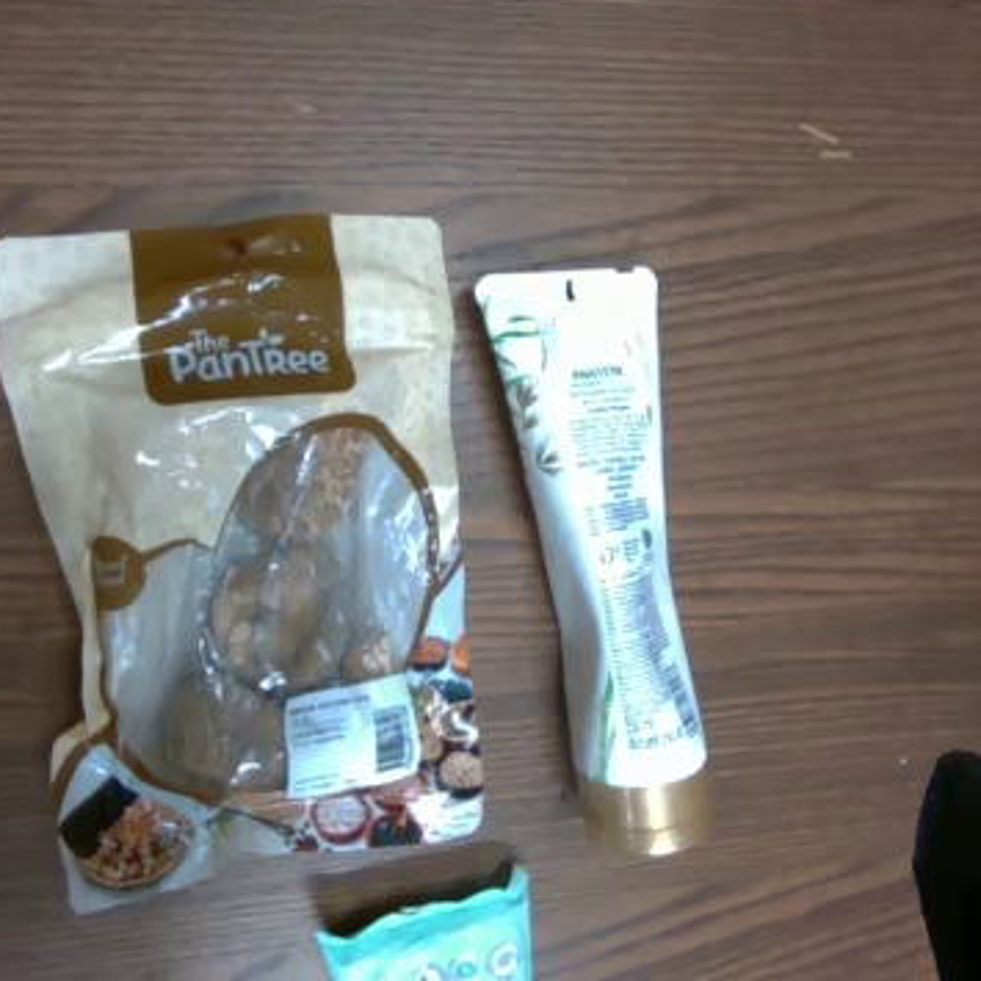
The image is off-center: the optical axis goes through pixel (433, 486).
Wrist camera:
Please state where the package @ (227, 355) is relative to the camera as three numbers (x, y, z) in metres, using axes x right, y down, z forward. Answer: (-0.067, -0.043, 0.296)
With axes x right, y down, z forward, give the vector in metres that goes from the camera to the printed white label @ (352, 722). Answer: (-0.028, 0.083, 0.315)
